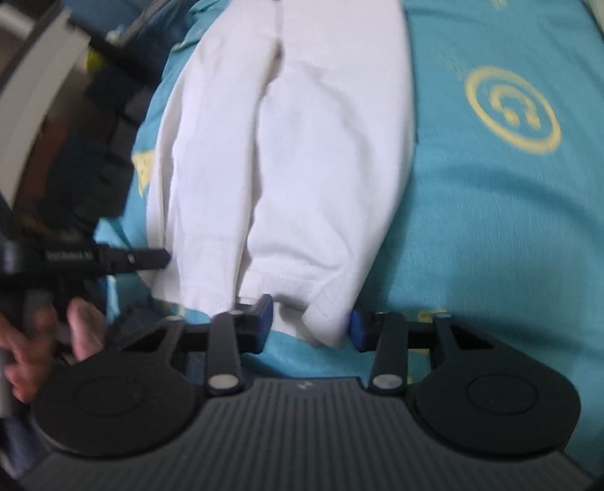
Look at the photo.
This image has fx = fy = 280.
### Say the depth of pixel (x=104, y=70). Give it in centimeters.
Roughly 83.0 cm from the viewpoint.

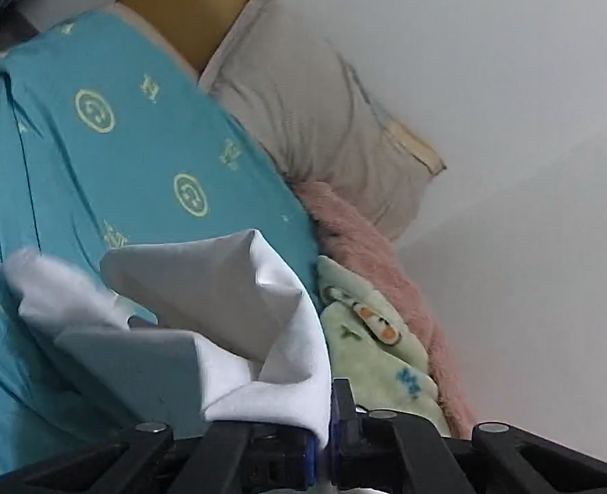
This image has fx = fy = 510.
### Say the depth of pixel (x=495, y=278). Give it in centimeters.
Roughly 129.8 cm from the viewpoint.

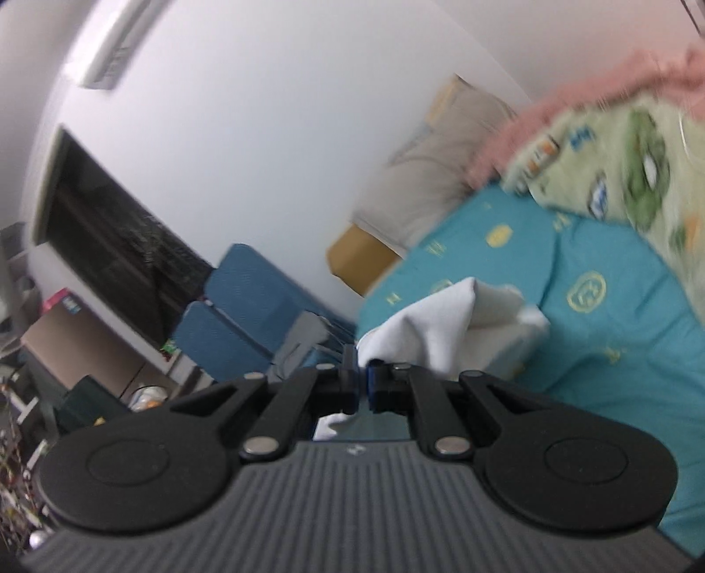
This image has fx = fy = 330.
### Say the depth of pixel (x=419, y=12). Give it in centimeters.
Roughly 98.3 cm from the viewpoint.

